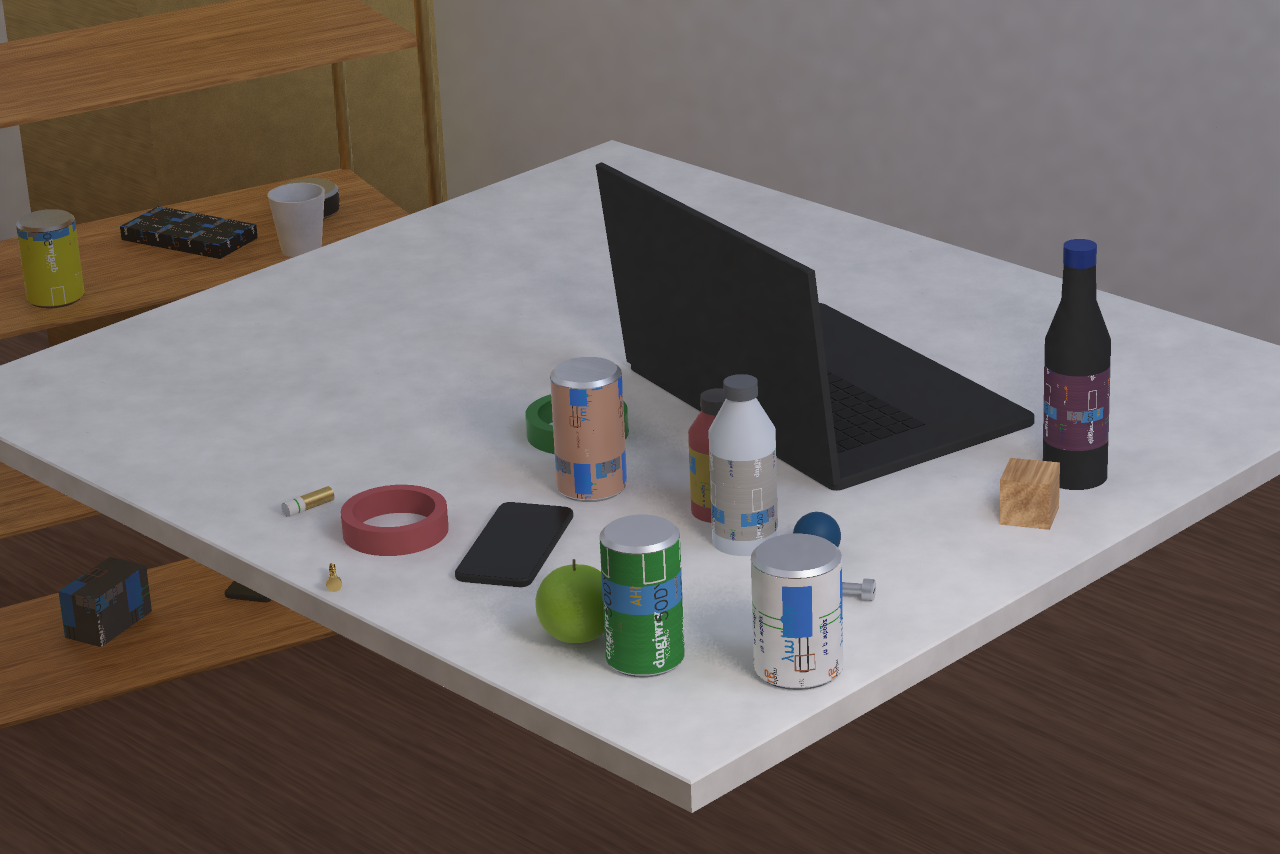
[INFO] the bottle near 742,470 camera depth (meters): 2.6
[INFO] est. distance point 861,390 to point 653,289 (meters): 0.2
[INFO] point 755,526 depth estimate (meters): 2.7
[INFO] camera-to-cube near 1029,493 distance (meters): 2.7
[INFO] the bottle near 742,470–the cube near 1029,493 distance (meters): 0.3
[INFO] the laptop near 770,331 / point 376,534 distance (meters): 0.4
